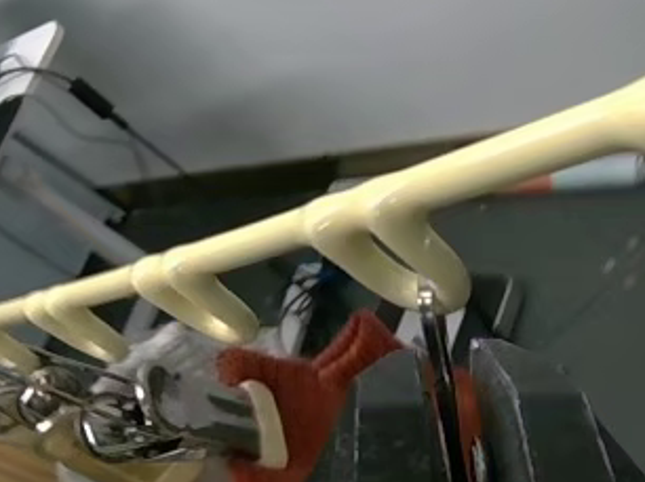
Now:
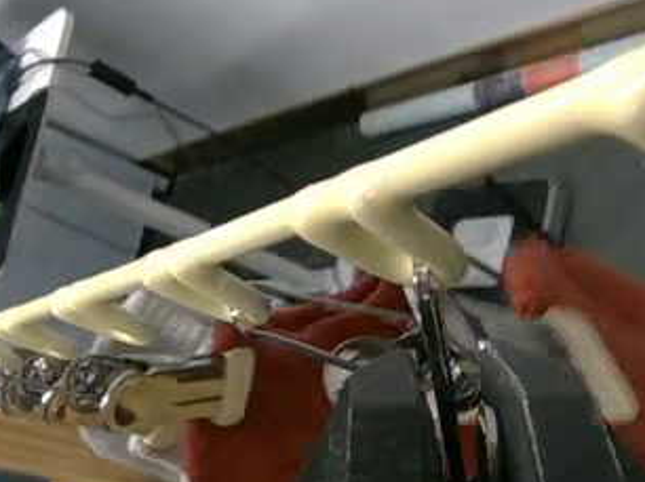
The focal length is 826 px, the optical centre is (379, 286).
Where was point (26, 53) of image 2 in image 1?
[7, 58]
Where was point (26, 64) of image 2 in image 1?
[5, 68]
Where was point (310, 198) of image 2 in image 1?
moved
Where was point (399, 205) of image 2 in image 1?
moved
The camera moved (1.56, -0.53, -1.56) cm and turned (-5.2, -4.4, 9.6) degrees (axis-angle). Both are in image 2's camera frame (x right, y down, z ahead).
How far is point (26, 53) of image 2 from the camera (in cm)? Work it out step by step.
Same point in image 1: (7, 58)
Lens distortion: small
Corrected for the turn = (7, 58) rotated by (5.2, 4.4, -9.6) degrees = (34, 45)
Shift in x = 34 - 26 = 8 px, too small to triangulate
Estimated depth ≈ 109.7 cm
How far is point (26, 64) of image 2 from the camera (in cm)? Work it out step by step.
Same point in image 1: (5, 68)
Lens distortion: small
Corrected for the turn = (5, 68) rotated by (5.2, 4.4, -9.6) degrees = (34, 55)
Shift in y = 55 - 64 = -9 px, too small to triangulate
Estimated depth ≈ 108.2 cm
